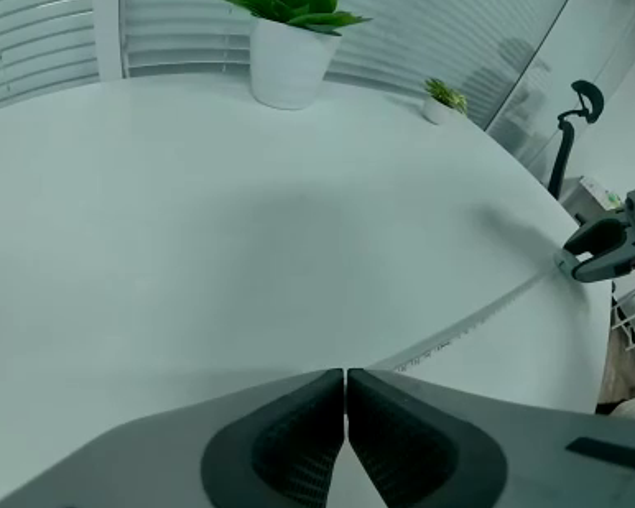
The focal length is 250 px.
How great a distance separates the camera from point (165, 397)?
99 mm

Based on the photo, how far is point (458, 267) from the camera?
20.0 cm

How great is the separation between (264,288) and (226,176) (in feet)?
0.337

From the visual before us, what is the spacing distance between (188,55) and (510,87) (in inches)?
39.56

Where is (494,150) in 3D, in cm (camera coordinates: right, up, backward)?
(41.7, 25.1, -48.0)

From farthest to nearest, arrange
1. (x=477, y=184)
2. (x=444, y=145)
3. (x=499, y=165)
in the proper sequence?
(x=499, y=165)
(x=444, y=145)
(x=477, y=184)

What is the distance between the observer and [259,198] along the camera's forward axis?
0.611ft

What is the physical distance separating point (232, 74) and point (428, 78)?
1.564 ft

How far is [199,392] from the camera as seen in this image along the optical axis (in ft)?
0.345

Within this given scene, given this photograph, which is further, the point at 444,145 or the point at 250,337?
the point at 444,145

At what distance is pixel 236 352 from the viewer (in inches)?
4.75

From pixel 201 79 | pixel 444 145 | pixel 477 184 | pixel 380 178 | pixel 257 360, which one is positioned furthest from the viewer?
pixel 444 145

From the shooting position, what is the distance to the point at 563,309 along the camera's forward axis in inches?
8.31

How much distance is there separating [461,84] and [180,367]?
85.5cm

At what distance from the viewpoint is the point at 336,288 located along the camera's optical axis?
0.158m

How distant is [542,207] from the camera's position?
1.225 feet

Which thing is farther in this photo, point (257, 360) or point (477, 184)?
point (477, 184)

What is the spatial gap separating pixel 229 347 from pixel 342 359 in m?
0.061

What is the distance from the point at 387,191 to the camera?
9.31 inches

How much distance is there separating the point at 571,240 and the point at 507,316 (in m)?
0.230

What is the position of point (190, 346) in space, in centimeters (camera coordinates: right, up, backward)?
(-6.5, -4.6, -11.6)

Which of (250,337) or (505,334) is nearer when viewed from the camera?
(250,337)

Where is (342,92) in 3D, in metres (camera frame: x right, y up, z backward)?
(0.039, 0.277, -0.380)
